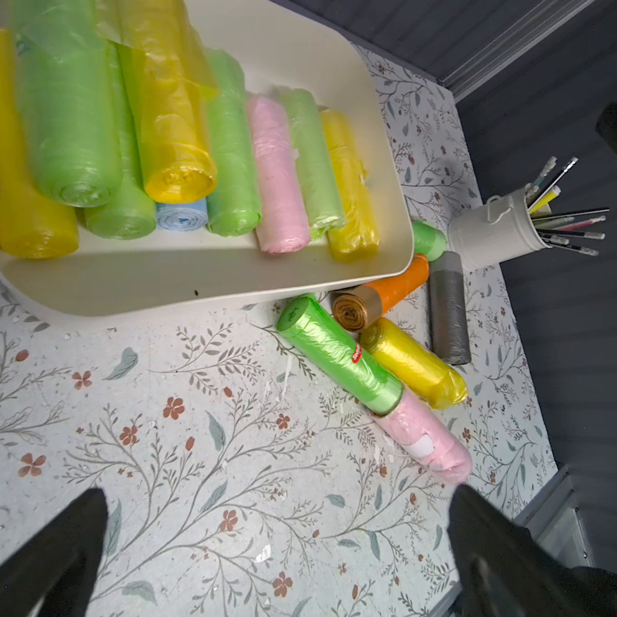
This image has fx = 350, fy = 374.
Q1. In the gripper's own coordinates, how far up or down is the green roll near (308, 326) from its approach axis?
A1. down 6.8 centimetres

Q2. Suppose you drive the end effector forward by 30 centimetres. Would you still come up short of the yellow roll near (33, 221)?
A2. no

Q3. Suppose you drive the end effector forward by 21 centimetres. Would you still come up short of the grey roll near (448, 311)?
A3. yes

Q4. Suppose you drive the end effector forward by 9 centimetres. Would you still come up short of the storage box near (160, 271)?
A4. yes

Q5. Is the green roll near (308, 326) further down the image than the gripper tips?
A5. no

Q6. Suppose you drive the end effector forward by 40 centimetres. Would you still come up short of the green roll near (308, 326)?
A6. no

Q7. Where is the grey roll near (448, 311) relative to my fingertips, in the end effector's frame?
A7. right 23.3 centimetres; down 12.5 centimetres; forward 34.9 centimetres

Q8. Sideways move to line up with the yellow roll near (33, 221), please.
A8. left 14.4 centimetres

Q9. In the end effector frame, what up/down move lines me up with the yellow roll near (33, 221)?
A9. up 3.8 centimetres

